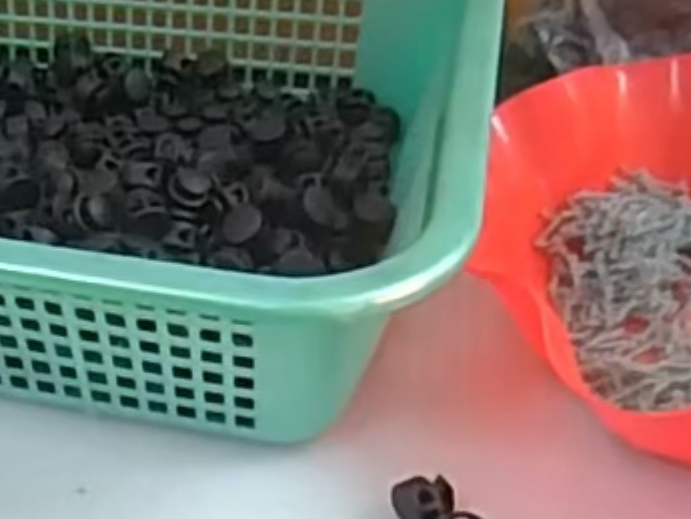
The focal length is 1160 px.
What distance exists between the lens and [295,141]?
0.536 meters

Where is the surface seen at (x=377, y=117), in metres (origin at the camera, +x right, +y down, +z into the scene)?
(0.012, -0.069, 0.589)

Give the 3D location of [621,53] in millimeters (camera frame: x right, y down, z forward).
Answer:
(114, -88, 543)

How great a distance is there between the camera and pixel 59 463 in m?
0.415

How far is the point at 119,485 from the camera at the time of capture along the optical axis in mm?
411

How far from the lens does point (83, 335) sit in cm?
38.9

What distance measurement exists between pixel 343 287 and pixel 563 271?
177 mm

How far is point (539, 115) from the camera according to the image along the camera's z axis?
1.686 feet

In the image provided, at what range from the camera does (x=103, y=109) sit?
570 millimetres

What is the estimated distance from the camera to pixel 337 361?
0.406 m

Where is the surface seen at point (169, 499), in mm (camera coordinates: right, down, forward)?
(-63, 86, 409)

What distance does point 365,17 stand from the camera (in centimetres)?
59.1

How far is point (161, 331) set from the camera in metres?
0.381
